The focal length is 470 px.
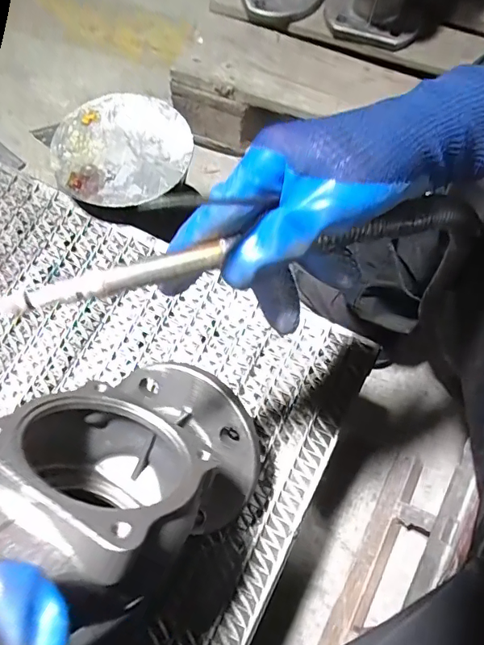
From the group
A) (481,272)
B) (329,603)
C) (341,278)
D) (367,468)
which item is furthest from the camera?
(367,468)

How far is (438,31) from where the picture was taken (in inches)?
28.22

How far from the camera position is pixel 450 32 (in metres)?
0.737

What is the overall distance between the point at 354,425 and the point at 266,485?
0.269m

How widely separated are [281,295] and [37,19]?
94.8cm

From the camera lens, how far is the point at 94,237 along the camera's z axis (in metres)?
0.561

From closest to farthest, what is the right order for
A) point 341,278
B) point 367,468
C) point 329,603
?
point 341,278 → point 329,603 → point 367,468

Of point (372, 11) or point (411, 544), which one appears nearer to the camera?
point (411, 544)

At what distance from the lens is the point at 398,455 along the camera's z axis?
2.238 feet

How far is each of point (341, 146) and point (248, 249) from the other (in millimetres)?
65

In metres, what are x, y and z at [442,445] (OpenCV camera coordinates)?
(0.295, 0.181, 0.687)

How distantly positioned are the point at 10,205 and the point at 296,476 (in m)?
0.465

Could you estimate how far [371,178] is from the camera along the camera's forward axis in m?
0.216

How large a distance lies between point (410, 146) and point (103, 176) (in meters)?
0.409

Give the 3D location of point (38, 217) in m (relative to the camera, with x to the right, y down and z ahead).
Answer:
(-0.249, -0.128, 0.570)

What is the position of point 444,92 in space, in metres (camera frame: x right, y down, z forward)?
(0.097, -0.110, 0.222)

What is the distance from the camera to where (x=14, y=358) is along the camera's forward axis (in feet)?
1.682

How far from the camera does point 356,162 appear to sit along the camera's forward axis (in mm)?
214

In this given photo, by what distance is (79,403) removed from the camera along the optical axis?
1.086 feet

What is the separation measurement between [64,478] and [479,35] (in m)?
0.886

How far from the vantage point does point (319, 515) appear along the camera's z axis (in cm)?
66.1

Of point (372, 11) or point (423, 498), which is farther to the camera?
point (372, 11)

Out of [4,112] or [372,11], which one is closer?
[372,11]
